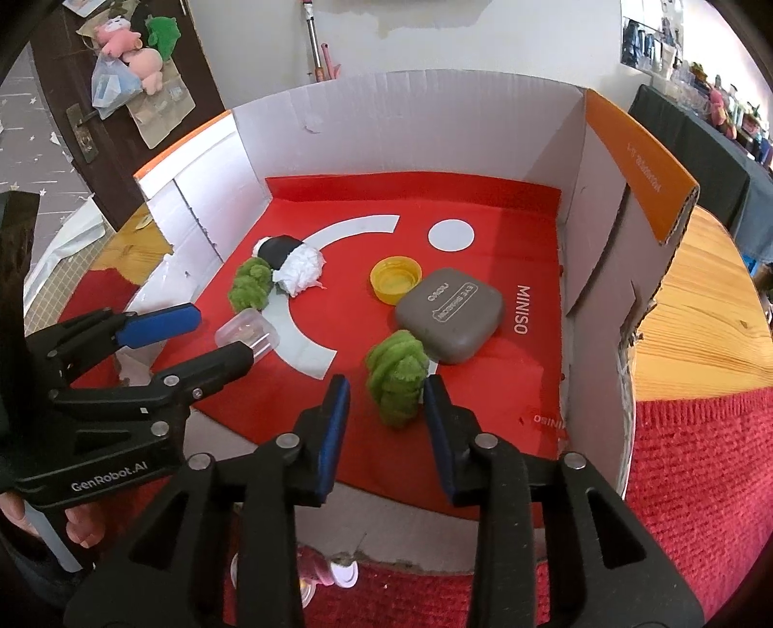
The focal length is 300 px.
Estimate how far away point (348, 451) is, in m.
0.126
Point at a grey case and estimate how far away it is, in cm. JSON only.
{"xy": [446, 314], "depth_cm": 14.2}
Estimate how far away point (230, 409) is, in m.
0.146
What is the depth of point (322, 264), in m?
0.199
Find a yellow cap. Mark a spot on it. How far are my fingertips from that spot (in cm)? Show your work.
Where the fingertips would meet: at (386, 390), depth ≈ 12.9 cm
Yellow cap: at (395, 280), depth ≈ 17.9 cm
Ahead = object depth - fingertip depth = 17.9 - 12.9 = 5.0 cm
Right of the fingertips ≈ 0.6 cm
Down from the fingertips ≈ -5.3 cm
Straight-line distance = sqrt(ahead^2 + right^2 + down^2) = sqrt(5.0^2 + 0.6^2 + (-5.3)^2) = 7.3 cm
